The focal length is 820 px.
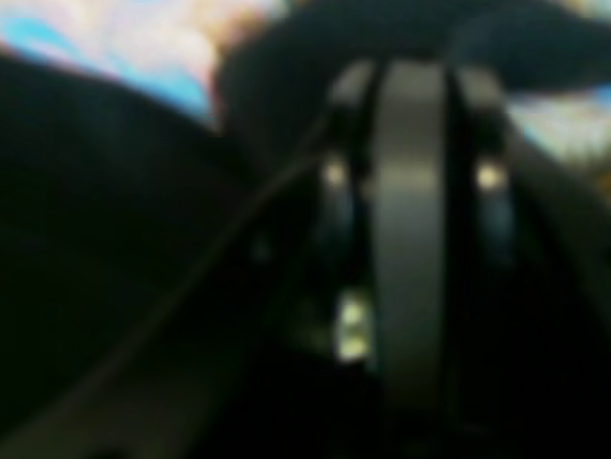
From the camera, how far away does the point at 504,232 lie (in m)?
0.095

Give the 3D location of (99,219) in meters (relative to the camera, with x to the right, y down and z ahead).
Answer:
(-0.044, -0.003, 0.191)

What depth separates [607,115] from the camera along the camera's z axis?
0.610 ft

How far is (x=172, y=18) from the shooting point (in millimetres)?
209

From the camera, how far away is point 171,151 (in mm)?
196

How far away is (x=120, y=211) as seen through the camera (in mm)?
191

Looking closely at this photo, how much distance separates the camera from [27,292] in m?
0.186

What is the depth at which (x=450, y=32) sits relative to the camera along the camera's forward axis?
188 millimetres

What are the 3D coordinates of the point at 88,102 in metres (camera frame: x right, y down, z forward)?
(-0.050, -0.030, 0.202)

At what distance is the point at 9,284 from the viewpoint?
7.35 inches

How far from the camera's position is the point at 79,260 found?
187mm

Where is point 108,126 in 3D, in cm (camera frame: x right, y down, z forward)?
(-4.5, -2.5, 19.9)
